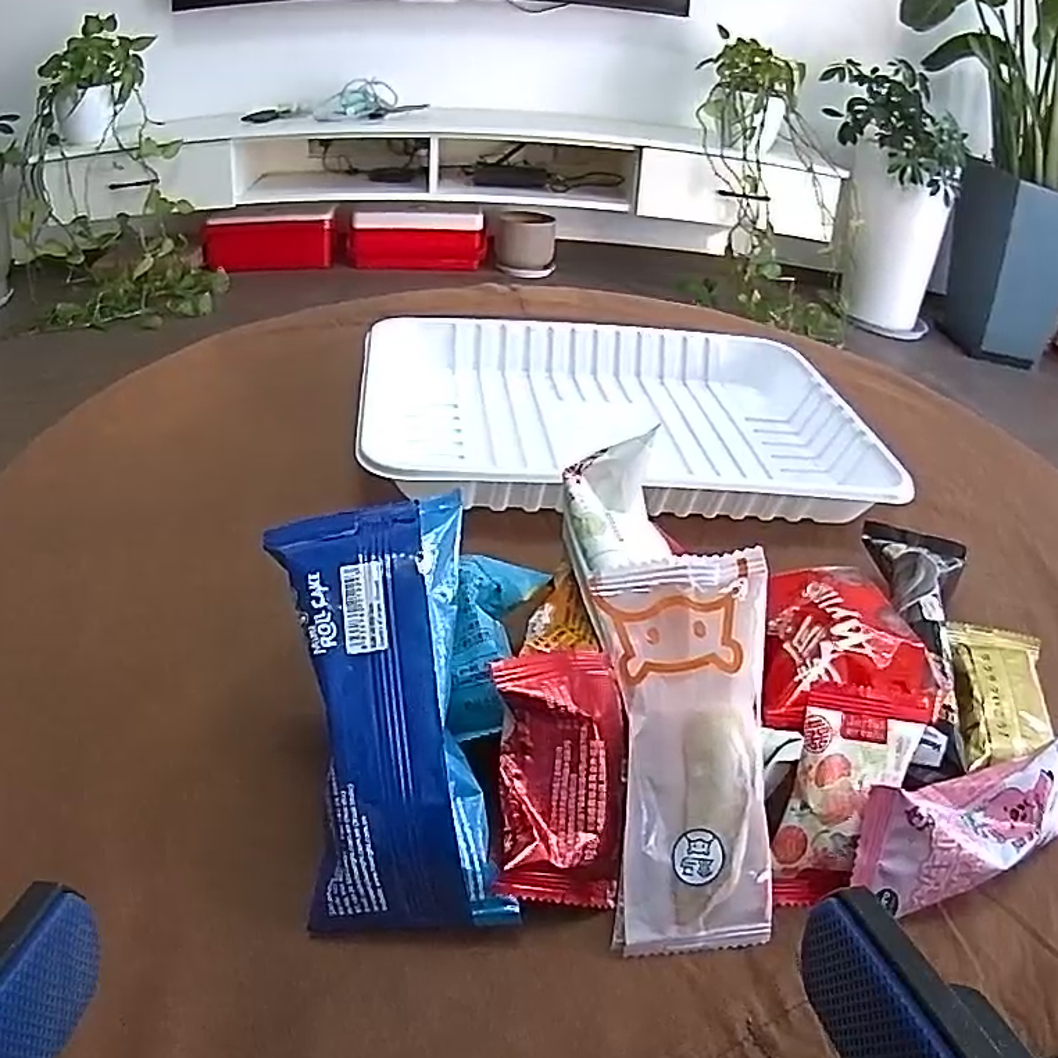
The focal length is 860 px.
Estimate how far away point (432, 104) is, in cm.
195.6
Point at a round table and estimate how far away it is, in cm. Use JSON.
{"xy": [142, 622], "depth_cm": 34.3}
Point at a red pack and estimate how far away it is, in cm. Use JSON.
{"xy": [557, 782], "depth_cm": 24.6}
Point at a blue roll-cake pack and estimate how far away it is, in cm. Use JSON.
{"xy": [388, 719], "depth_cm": 23.0}
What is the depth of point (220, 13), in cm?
173.7
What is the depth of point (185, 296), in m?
1.881
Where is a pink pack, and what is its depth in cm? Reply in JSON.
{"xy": [980, 824], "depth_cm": 23.8}
